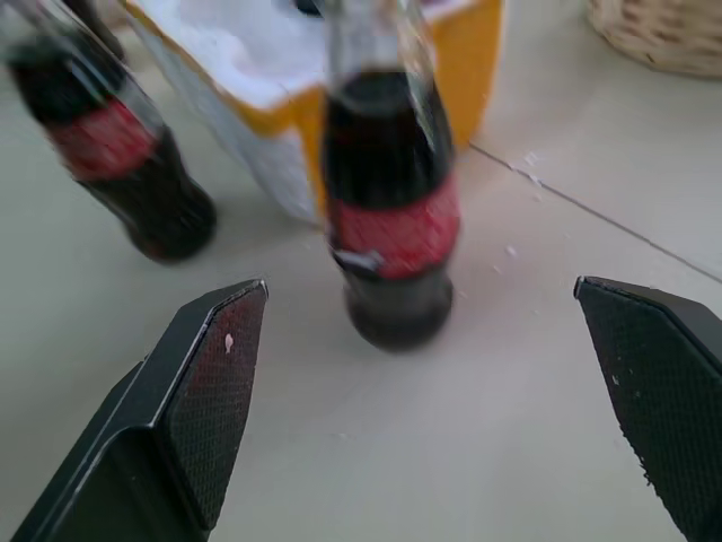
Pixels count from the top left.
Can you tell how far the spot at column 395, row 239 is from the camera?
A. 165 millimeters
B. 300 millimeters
A
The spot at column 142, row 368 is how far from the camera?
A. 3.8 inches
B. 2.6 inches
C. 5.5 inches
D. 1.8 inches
B
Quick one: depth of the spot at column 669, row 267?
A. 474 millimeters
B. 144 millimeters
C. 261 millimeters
C
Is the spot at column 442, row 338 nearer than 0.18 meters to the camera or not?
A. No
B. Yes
A
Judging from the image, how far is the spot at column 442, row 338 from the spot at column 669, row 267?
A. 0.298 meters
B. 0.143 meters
B
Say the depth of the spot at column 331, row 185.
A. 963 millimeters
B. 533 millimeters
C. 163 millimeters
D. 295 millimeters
C
